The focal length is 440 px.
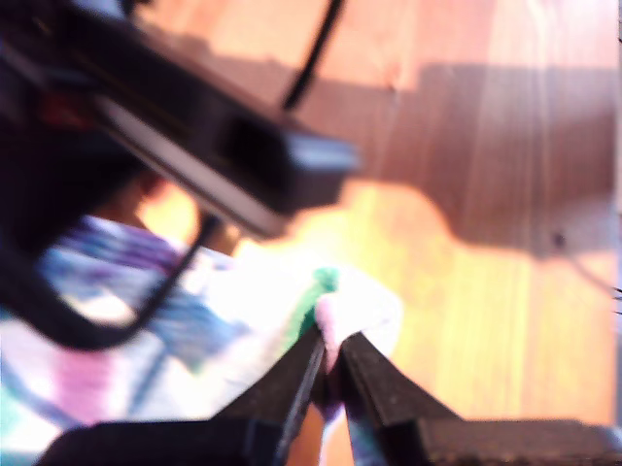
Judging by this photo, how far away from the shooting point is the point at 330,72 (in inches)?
8.51

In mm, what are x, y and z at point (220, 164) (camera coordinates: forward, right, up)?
(63, -15, 11)

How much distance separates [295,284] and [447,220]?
0.080 metres

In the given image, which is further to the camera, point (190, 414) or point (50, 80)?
point (190, 414)

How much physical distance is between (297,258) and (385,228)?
43 mm

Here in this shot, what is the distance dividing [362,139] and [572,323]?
132 mm

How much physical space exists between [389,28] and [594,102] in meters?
0.130

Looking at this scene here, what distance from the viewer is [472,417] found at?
0.180 m

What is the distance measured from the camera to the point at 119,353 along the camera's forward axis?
150 millimetres

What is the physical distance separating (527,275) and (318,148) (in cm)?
17.8

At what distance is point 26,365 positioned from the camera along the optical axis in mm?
141

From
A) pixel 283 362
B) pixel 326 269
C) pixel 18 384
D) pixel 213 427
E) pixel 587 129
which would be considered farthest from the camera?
pixel 587 129

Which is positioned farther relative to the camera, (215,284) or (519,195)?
(519,195)

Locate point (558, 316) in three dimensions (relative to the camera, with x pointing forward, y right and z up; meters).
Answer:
(0.206, 0.110, -0.035)

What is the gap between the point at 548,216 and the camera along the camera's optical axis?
0.223 m

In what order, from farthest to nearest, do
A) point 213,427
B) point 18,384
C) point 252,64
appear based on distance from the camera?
point 252,64
point 18,384
point 213,427

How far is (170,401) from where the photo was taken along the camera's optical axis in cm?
15.1

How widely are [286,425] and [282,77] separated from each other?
0.564 ft

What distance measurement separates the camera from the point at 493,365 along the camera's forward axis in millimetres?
190

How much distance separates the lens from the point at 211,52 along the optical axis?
202 millimetres

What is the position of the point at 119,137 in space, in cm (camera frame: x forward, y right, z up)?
(7.5, -3.4, 1.8)

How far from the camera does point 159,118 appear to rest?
6.8 cm

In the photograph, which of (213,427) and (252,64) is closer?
(213,427)
